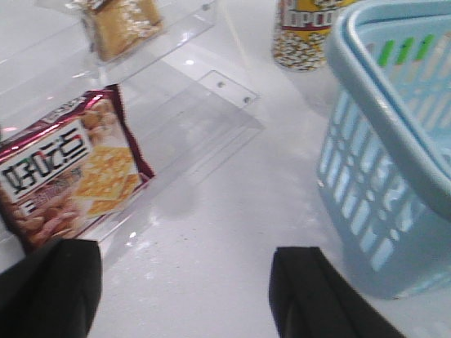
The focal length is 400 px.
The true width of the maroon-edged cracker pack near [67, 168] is 0.138 m.
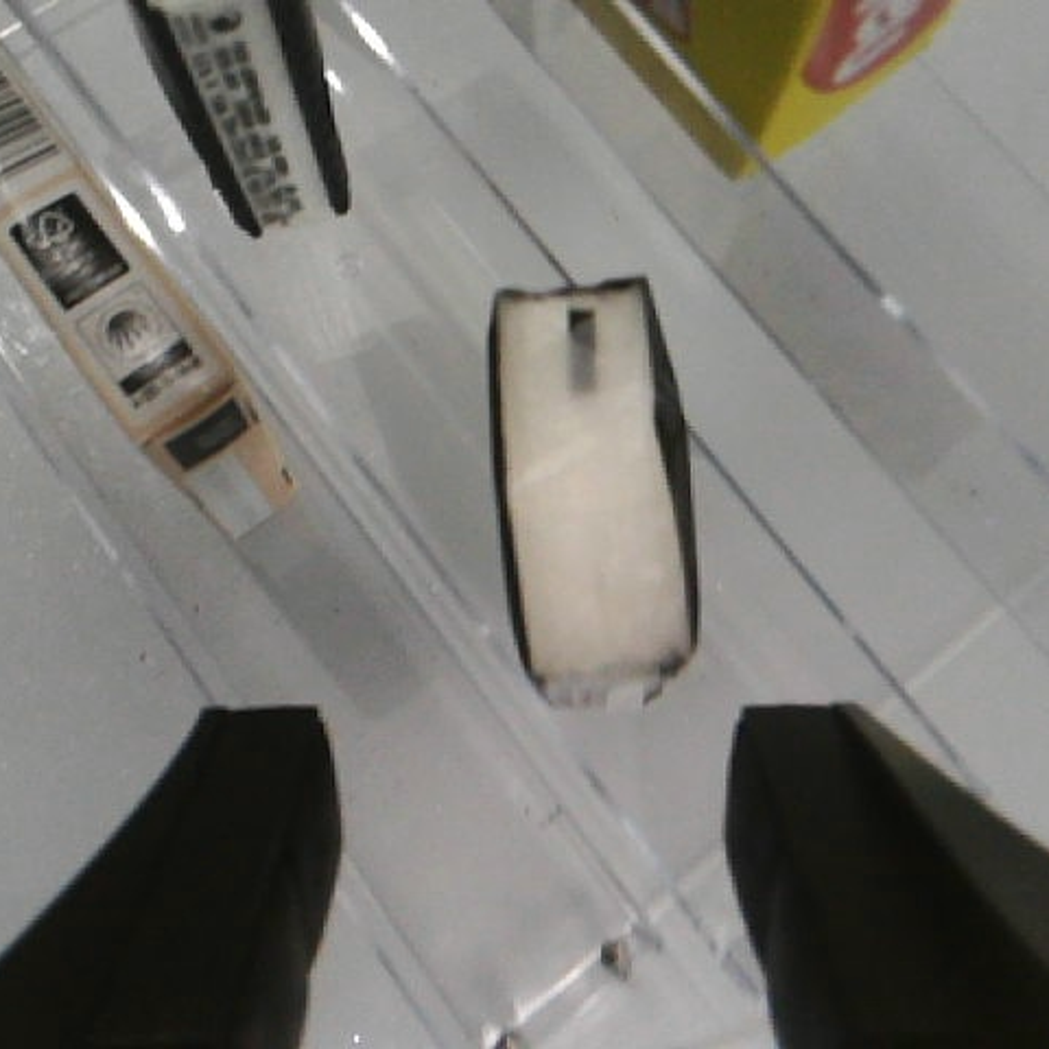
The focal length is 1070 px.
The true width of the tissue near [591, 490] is 0.028 m.
